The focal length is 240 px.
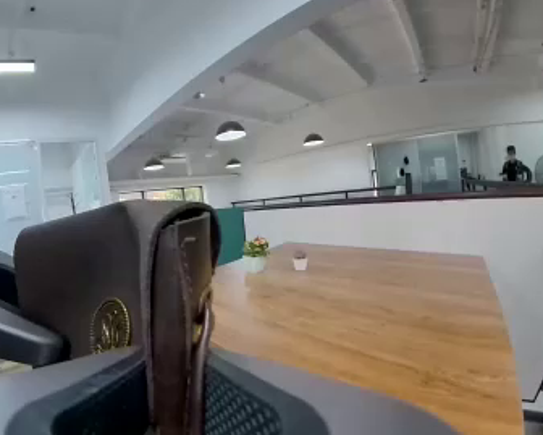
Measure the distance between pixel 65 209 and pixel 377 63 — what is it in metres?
7.27

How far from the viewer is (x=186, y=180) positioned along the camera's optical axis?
651.7 centimetres

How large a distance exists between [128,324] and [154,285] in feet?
0.10

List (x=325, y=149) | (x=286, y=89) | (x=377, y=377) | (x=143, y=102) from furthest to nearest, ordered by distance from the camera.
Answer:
(x=325, y=149) → (x=286, y=89) → (x=143, y=102) → (x=377, y=377)

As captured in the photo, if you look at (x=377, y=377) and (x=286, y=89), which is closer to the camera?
(x=377, y=377)

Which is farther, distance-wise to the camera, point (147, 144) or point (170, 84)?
point (147, 144)

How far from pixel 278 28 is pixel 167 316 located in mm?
2004

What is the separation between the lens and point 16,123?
7.189 ft

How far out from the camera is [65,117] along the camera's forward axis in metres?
2.80

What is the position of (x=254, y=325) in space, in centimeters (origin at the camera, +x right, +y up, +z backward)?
(-3.2, -27.8, -60.8)

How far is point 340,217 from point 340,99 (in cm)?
604.6

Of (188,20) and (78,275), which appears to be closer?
(78,275)

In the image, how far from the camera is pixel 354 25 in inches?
151.63

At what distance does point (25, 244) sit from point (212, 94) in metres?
5.57

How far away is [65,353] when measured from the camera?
92 millimetres

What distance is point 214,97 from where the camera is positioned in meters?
5.03

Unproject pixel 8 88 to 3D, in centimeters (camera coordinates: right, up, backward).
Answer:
(-370.2, 211.9, -199.9)

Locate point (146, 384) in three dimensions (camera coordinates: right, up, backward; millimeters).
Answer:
(-47, -71, -79)

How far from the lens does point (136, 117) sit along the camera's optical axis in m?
2.75

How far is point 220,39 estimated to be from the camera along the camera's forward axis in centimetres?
177.0

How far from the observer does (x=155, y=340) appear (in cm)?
8.3

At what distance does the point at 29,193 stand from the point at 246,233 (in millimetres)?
3543

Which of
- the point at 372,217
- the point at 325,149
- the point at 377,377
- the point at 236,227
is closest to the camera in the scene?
the point at 377,377
